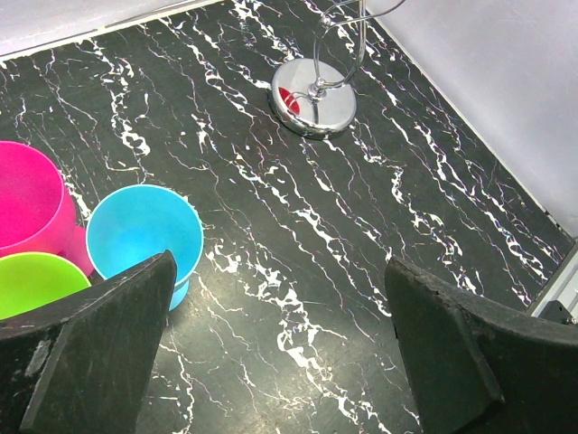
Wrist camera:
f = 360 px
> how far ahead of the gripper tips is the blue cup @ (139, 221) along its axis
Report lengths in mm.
119 mm in the pointing direction.
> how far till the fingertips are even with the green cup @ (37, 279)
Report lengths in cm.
Roughly 4.5 cm ahead of the tips.
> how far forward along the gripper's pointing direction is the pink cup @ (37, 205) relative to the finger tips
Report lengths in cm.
Around 13.3 cm forward.
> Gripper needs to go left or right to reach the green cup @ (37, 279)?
Left, no doubt.
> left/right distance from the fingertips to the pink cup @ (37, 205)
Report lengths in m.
That's 0.224 m to the left.
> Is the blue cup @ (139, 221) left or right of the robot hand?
Easy: left.
